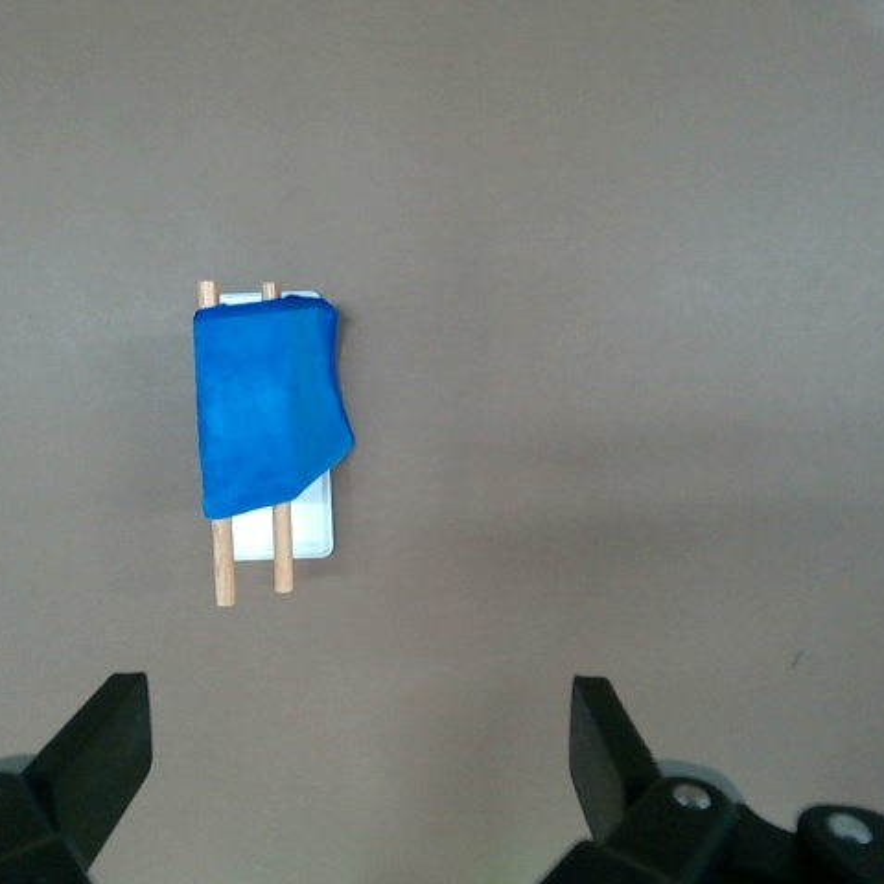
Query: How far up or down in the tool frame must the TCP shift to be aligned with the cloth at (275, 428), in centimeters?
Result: Up by 4.6 centimetres
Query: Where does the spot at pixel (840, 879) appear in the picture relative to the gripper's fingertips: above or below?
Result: Below
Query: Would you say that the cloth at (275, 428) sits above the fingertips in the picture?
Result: Yes
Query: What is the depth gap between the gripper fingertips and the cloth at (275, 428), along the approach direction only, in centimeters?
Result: Around 37.9 centimetres
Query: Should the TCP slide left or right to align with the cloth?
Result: Left
